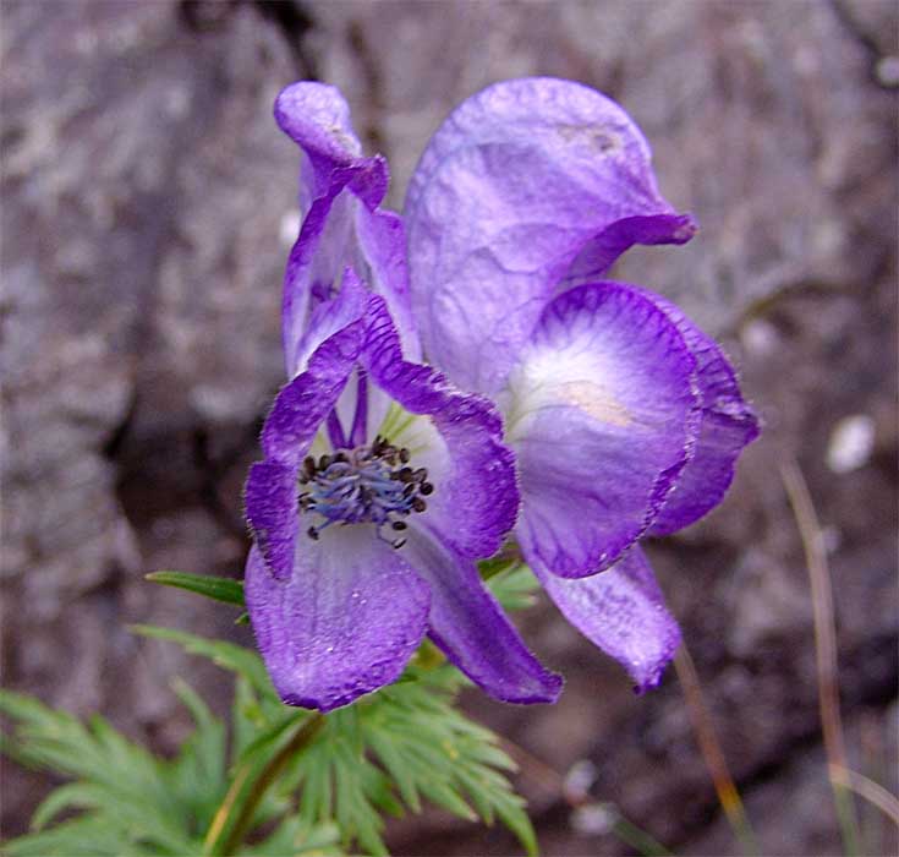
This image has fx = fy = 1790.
- Please tell me the depth of the purple flower at (372, 460) as seen from the camera.
- ~11.5 cm
- What is the true 3D distance from the purple flower at (372, 460) to the spot at pixel (466, 520)?
- ~0.9 cm
- I'd like the distance from the camera to the purple veined petal at (522, 216).
- ~11.8 cm
- What's the depth to the spot at pixel (629, 529)?
- ~10.9 cm
- What is the direct line distance between the purple veined petal at (522, 216) and the spot at pixel (384, 627)?
- ~2.9 cm
- Depth reading at the spot at pixel (406, 449)?
- ~11.6 cm
